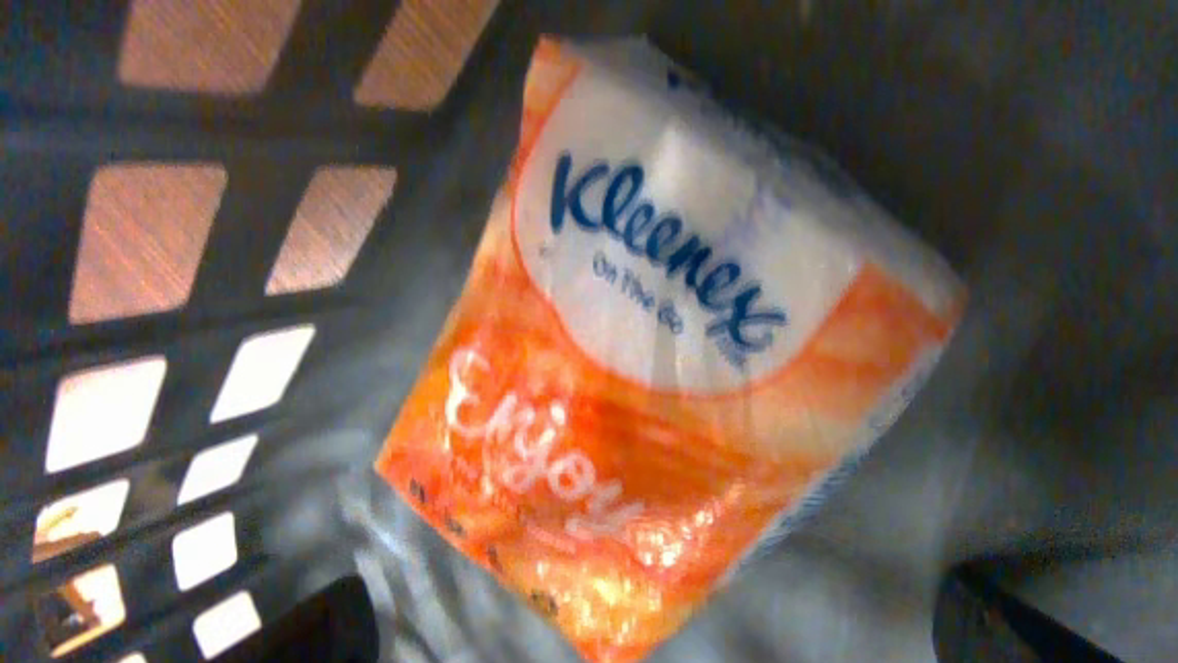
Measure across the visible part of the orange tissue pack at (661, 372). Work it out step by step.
Actual span ≈ 4.9 cm
Edge pixels: (486, 226), (816, 502)
Apparent span = √((816 - 486)² + (502 - 226)²) = 430 px
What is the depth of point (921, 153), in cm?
7.7
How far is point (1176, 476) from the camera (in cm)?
7.7
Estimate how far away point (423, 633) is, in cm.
16.4
